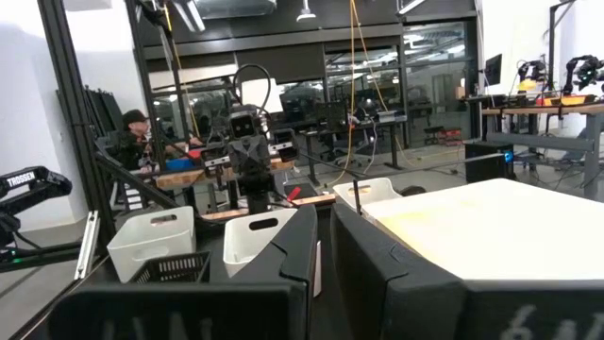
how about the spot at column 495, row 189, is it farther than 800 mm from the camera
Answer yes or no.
No
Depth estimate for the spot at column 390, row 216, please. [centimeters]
Around 32.1 cm
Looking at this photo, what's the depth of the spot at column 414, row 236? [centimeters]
Around 26.5 cm
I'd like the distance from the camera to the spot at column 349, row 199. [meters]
Around 0.605 m
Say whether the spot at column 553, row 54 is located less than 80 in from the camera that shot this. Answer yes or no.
No
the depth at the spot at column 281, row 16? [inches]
Around 148.8 in
